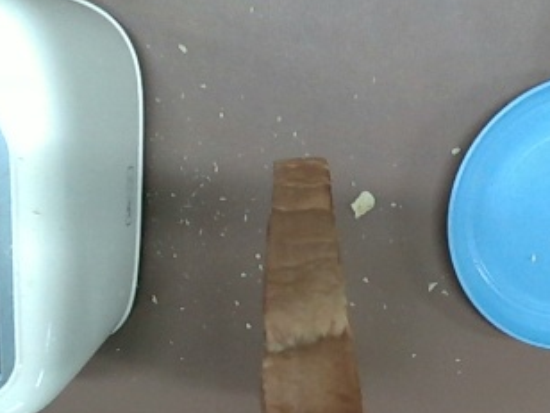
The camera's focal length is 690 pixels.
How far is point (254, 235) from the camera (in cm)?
49.5
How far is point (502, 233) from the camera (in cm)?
49.9
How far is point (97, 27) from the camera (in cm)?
39.4
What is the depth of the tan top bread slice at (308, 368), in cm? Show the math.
Real size ≈ 1.8 cm
Endpoints: (262, 371), (353, 366)
Apparent size = sqrt((353 - 262)^2 + (371 - 366)^2) = 91 px
Distance = focal length * real size / apparent size = 690 * 1.8 / 91 = 13.6 cm
